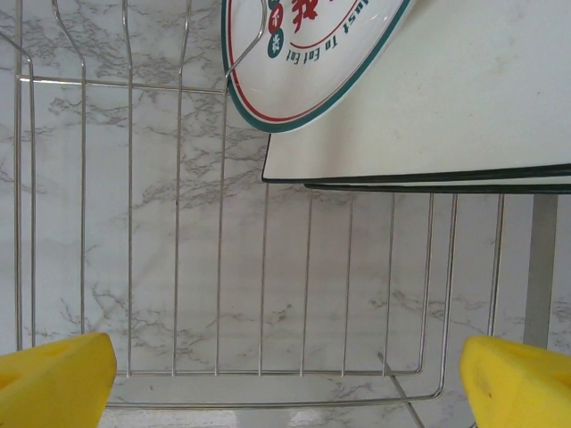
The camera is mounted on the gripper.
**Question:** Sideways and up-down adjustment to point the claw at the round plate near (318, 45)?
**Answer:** 0.6 in to the right and 3.0 in up to line up with the round plate.

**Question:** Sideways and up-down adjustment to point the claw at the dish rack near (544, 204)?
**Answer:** 5.0 in to the right and 0.2 in up to line up with the dish rack.

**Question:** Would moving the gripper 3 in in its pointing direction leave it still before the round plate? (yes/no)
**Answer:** yes

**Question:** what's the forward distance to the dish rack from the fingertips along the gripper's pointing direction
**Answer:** Around 3.5 in forward.

